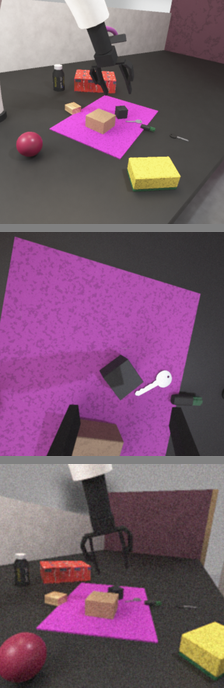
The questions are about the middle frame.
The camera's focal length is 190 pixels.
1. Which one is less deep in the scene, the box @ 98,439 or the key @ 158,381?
The box.
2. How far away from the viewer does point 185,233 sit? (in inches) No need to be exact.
Around 9 in.
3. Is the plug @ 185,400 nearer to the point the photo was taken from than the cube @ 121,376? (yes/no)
No.
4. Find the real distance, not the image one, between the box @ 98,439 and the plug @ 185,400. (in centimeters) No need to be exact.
Around 13 cm.
